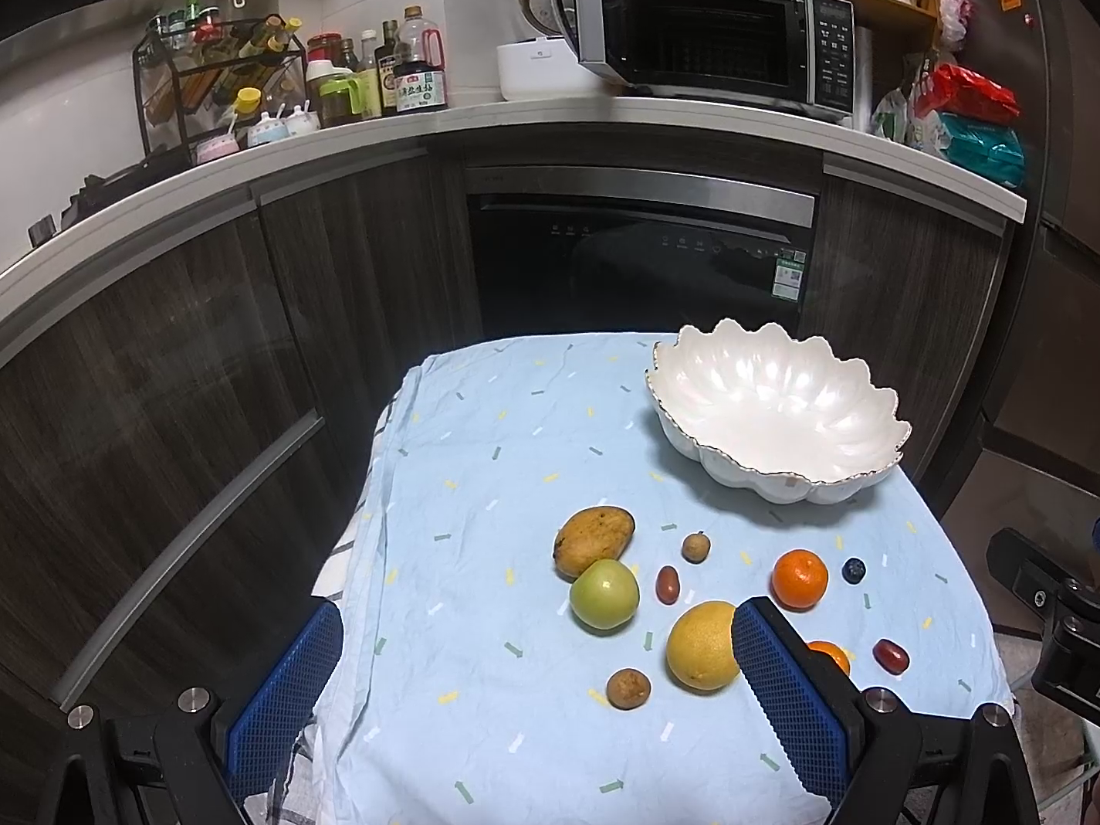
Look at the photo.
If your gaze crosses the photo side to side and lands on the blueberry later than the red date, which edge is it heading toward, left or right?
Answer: right
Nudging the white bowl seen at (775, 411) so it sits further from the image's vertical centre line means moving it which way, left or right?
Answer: right
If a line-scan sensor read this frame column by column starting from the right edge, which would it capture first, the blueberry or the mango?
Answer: the blueberry
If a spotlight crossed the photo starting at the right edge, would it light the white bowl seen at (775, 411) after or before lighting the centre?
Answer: before
